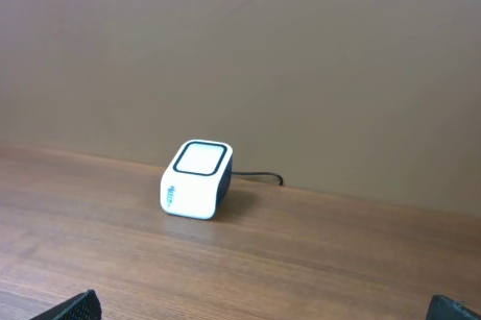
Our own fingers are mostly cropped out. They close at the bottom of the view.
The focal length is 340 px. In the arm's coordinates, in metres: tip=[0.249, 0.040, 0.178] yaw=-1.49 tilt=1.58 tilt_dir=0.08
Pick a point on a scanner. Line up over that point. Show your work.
Scanner: pixel (197, 179)
Spot straight below the gripper: below the picture
Gap right in the picture ≈ -0.091 m
Gap up in the picture ≈ 0.388 m
Picture right, in the arm's axes = (cos(yaw), sin(yaw)) = (cos(-1.49), sin(-1.49)) = (0.081, -0.997)
Picture up, in the arm's axes = (-sin(yaw), cos(yaw)) = (0.997, 0.081)
Move = gap right * picture right + gap up * picture up = -0.091 * (0.081, -0.997) + 0.388 * (0.997, 0.081) = (0.379, 0.122) m
Goal = tip + move = (0.249, 0.040) + (0.379, 0.122) = (0.628, 0.162) m
Distance to move = sqrt(0.379^2 + 0.122^2) = 0.398 m
Lined up before the move (within 0.02 m)? 0.398 >= 0.02, so no
